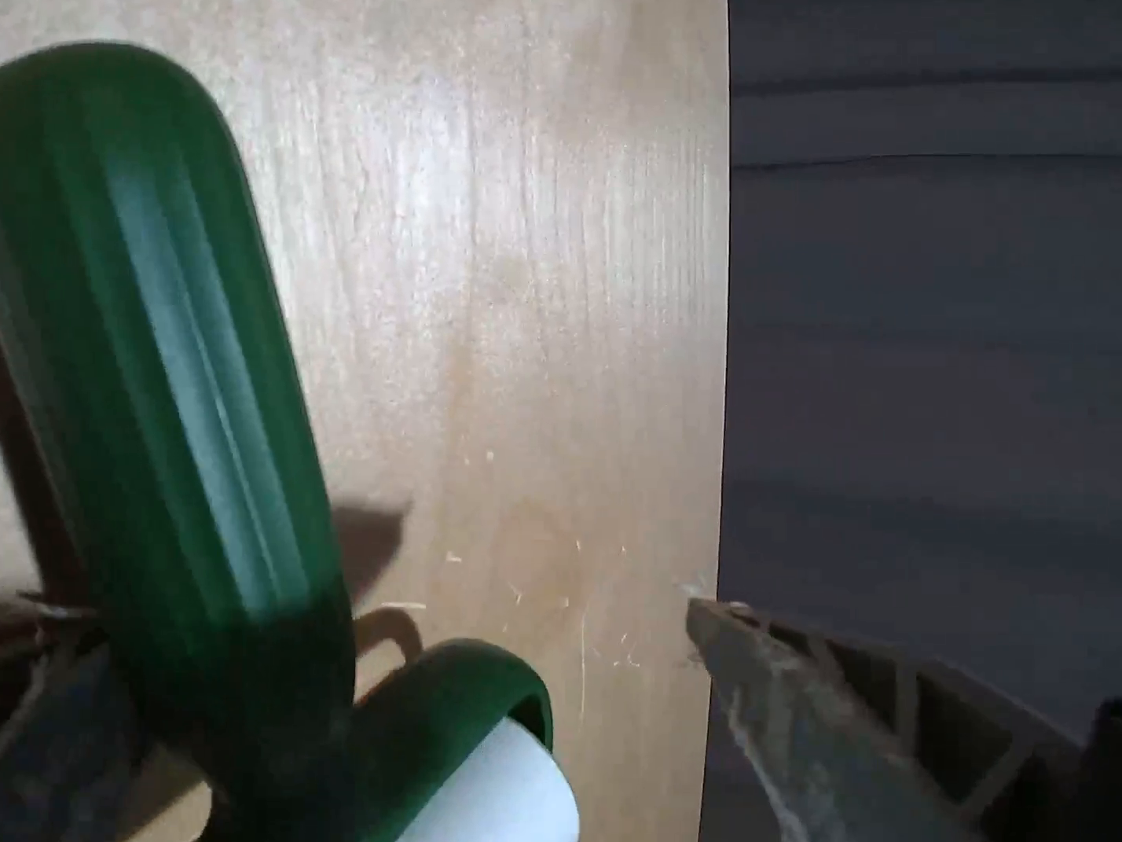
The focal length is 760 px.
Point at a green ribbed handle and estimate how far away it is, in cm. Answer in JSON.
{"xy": [101, 186], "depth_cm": 7.2}
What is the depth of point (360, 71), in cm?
13.8
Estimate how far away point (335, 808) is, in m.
0.102
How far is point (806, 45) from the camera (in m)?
0.812
